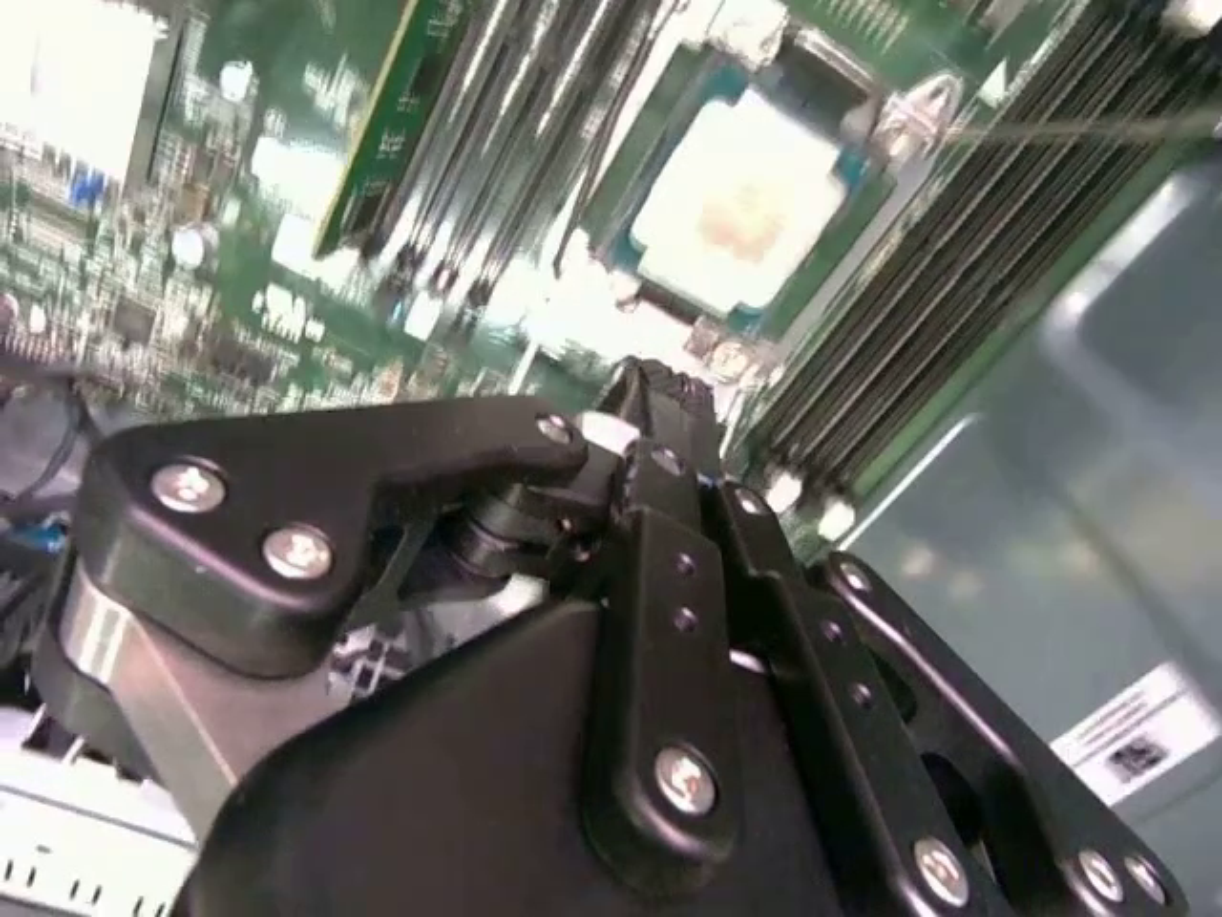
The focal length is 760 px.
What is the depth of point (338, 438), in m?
0.086
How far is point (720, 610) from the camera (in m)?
0.089
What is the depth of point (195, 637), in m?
0.065
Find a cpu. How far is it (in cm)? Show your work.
Pixel: (749, 191)
Opposite edges: (683, 291), (794, 121)
Apparent size = sqrt((794 - 683)^2 + (291 - 121)^2) = 203 px
Physical size: about 4.9 cm
Depth = focal length * physical size / apparent size = 760 * 4.9 / 203 = 18.3 cm
